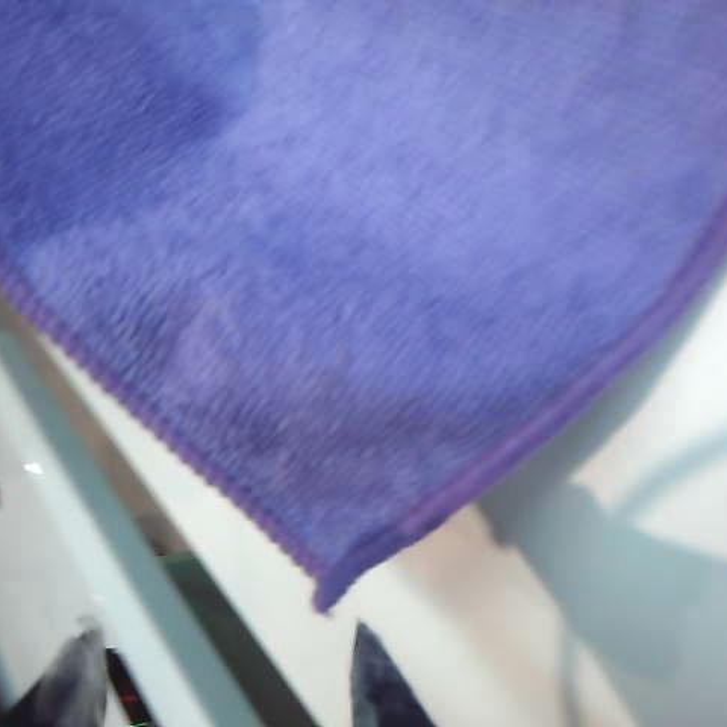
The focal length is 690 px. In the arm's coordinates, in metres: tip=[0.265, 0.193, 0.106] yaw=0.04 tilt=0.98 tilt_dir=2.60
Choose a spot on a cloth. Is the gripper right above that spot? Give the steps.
Cloth: pixel (333, 227)
Where the gripper would land: (544, 528)
Error right in the image ≈ -0.031 m
Error up in the image ≈ 0.061 m
Image right, in the arm's axes = (cos(yaw), sin(yaw)) = (cos(0.04), sin(0.04)) = (0.999, 0.040)
Image up, in the arm's axes = (-sin(yaw), cos(yaw)) = (-0.040, 0.999)
Move = error right · image right + error up · image up = -0.031 · (0.999, 0.040) + 0.061 · (-0.040, 0.999) = (-0.033, 0.060) m
New position = tip + move = (0.265, 0.193) + (-0.033, 0.060) = (0.232, 0.253) m
Distance to move = √((-0.033)² + 0.060²) = 0.068 m
Lined up (within 0.02 m)? 0.068 ≥ 0.02, so no
